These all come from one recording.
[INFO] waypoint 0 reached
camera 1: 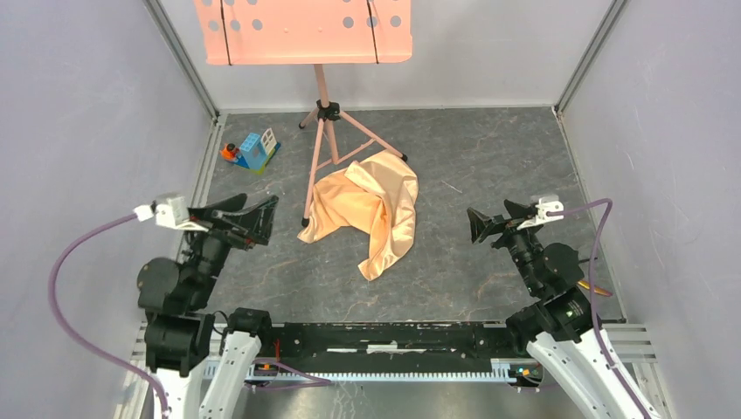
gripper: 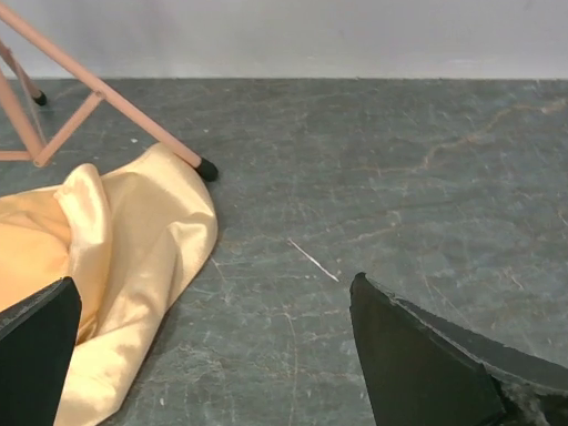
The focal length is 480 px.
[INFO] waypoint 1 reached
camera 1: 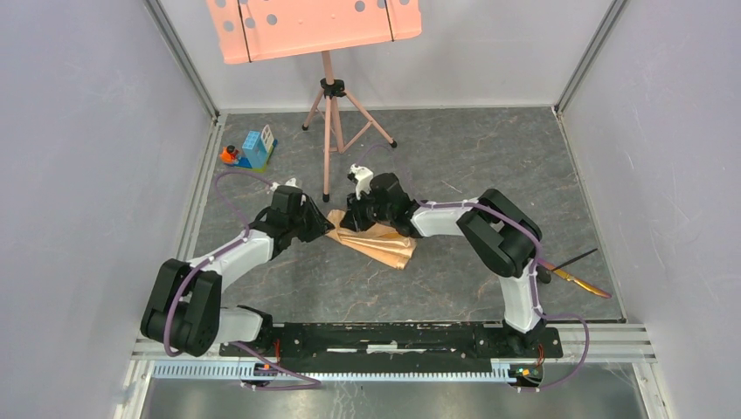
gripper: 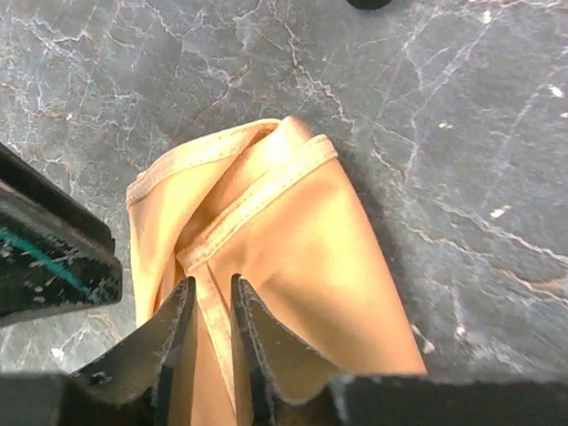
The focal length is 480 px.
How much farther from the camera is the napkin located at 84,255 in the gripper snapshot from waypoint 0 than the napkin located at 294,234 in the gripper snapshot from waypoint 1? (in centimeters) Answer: 26.9 centimeters
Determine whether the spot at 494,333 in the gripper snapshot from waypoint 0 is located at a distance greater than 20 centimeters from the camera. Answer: yep
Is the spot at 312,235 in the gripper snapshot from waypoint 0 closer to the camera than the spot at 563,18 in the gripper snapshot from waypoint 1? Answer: nope
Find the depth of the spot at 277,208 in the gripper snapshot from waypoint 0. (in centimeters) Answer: 51.3 centimeters
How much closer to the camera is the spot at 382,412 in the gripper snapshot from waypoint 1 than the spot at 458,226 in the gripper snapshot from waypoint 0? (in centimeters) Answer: 44.3 centimeters
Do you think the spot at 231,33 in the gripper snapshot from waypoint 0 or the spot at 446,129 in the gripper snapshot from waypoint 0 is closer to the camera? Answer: the spot at 446,129 in the gripper snapshot from waypoint 0
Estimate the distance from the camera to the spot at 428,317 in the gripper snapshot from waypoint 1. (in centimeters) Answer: 14.8 centimeters
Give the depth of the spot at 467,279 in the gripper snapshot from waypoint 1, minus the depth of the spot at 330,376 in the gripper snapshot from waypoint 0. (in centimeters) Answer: -23.6 centimeters
